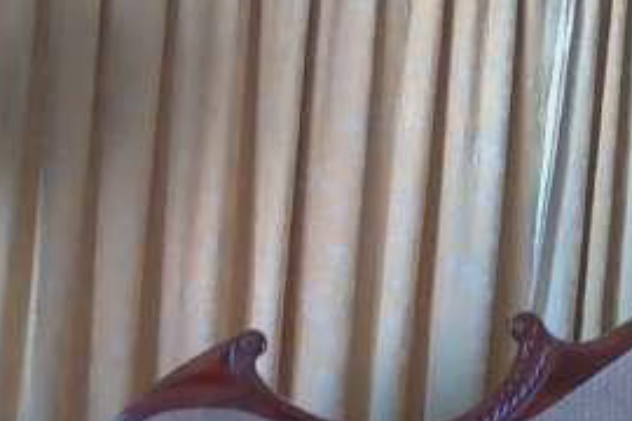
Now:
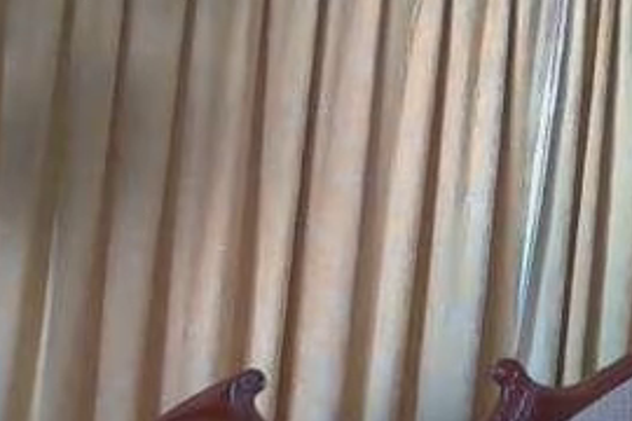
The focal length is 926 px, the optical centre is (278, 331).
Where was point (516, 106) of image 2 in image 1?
[528, 42]
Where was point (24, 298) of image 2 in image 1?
[10, 260]
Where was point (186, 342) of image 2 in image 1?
[182, 303]
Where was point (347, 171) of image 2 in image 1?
[349, 116]
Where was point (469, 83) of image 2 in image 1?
[478, 17]
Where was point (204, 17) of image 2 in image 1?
out of view
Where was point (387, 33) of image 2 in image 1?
out of view
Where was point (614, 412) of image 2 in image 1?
out of view
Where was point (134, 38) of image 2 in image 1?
out of view
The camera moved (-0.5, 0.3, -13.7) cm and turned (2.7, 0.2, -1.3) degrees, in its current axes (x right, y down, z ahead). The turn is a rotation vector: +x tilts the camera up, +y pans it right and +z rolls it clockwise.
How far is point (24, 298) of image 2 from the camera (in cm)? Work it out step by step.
Match in image 1: (10, 260)
Lens distortion: small
Corrected for the turn = (10, 260) rotated by (-2.7, -0.2, 1.3) degrees = (8, 298)
Parallax in x = 8 - 24 = -16 px
Pixels from centre = 8 - 278 = -270 px
Depth = (focal length · move right - pixels from centre · move ahead) / parallax = (926 · (-0.5) - (-270) · (-13.7)) / (-16) = (-463 - 3699) / (-16) = -4162 / (-16) = 260.1 cm
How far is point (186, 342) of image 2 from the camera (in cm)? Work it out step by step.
Match in image 1: (182, 303)
Lens distortion: small
Corrected for the turn = (182, 303) rotated by (-2.7, -0.2, 1.3) degrees = (179, 344)
Parallax in x = 179 - 186 = -7 px, too small to triangulate
Estimated depth ≈ 257.8 cm
